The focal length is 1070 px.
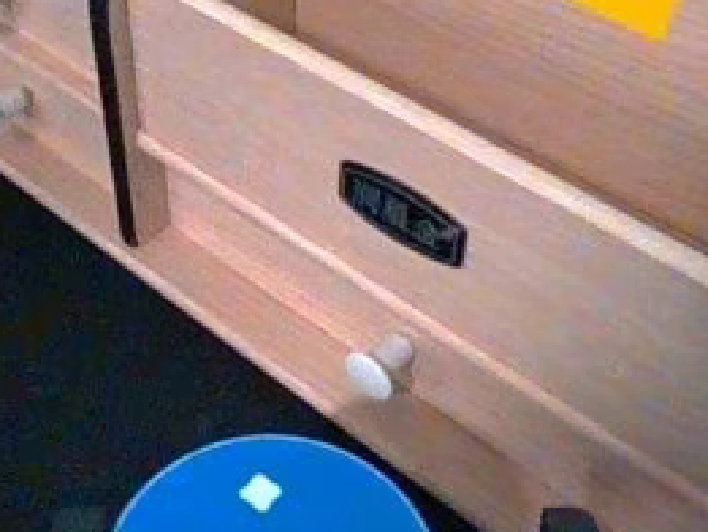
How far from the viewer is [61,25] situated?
0.845ft

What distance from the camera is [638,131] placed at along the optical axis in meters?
0.23

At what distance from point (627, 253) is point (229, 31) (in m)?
0.09

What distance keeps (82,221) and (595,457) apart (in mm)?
152

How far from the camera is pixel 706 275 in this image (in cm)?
16.9

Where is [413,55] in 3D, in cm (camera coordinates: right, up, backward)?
(1.4, 5.2, -26.2)

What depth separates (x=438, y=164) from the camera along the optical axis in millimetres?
192

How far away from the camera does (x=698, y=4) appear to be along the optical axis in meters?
0.20

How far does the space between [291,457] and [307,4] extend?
0.14 metres

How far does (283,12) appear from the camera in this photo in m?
0.28

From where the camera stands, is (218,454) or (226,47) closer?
(218,454)

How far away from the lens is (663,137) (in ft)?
0.75

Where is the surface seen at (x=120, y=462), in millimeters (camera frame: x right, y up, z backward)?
(-54, -45, -245)

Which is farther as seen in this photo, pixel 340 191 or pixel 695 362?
pixel 340 191

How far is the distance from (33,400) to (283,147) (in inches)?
3.60

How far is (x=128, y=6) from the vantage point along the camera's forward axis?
0.23 meters

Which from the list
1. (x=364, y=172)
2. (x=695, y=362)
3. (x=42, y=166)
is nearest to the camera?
(x=695, y=362)

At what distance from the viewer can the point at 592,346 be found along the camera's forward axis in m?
0.19

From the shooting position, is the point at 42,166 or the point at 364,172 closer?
the point at 364,172

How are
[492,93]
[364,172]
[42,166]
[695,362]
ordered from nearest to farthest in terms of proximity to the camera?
[695,362]
[364,172]
[492,93]
[42,166]

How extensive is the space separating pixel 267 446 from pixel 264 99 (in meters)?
0.07

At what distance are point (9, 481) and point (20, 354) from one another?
3.7cm

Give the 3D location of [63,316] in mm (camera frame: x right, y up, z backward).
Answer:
(-75, -13, -273)
